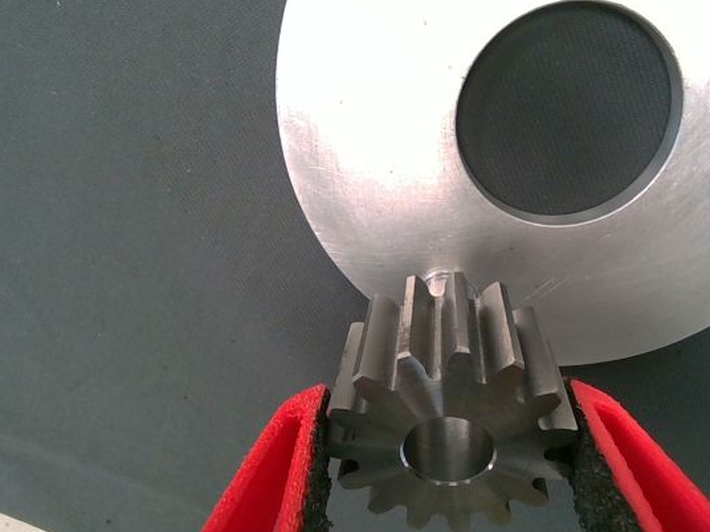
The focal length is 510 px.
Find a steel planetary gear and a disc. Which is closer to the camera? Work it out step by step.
Steel planetary gear: at (449, 408), depth ≈ 8.0 cm
Disc: at (625, 275), depth ≈ 12.9 cm
Compare the depths: 8.0 < 12.9
Answer: steel planetary gear
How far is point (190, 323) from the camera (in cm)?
16.2
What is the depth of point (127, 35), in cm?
12.4
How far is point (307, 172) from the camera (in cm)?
12.5
